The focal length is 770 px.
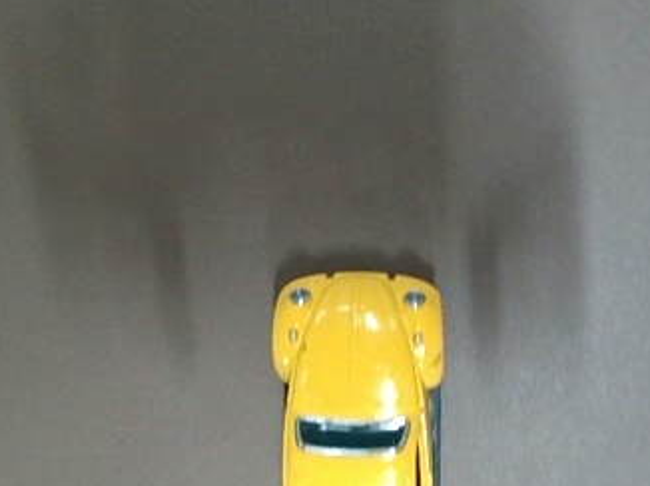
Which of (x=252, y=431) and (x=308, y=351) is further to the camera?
(x=252, y=431)

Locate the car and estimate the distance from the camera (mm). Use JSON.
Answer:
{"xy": [361, 445], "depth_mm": 189}

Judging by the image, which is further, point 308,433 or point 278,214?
point 278,214

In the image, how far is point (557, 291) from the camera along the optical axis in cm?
21.1

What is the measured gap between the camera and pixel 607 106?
0.201 meters

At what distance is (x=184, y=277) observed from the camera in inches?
8.92

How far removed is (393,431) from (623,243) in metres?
0.082

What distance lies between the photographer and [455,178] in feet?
0.690

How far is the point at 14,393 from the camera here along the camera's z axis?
9.43 inches

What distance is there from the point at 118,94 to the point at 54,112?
0.019 metres

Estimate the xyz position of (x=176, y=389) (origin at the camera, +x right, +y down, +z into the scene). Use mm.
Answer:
(-43, 43, 232)

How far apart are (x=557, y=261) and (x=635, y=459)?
63 millimetres

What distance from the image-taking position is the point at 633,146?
202 mm

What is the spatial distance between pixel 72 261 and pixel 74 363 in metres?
0.031

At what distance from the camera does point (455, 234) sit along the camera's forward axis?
213 mm

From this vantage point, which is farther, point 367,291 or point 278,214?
point 278,214

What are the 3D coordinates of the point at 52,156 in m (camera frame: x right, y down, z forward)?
(-0.076, -0.024, 0.226)

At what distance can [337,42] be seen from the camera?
0.684ft
